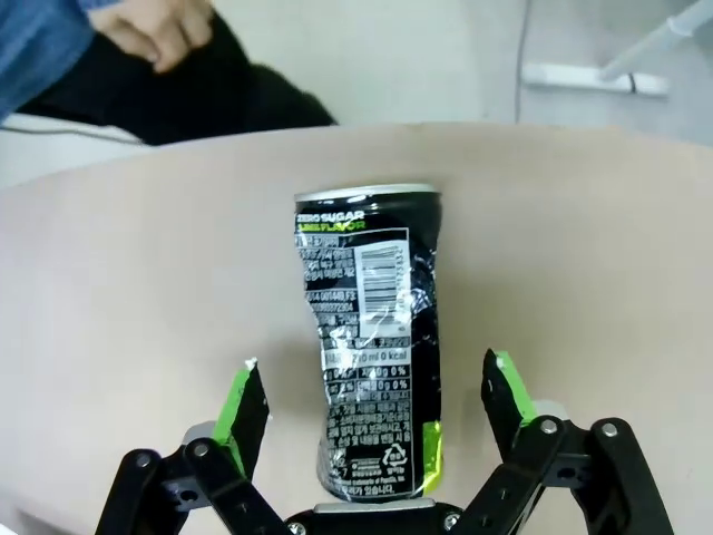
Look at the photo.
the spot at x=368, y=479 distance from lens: 11.7 centimetres
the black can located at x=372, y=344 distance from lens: 11.3 centimetres
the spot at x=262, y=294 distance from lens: 13.9 centimetres
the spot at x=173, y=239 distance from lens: 14.0 centimetres
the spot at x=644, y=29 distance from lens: 76.6 centimetres
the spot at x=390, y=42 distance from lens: 84.4 centimetres
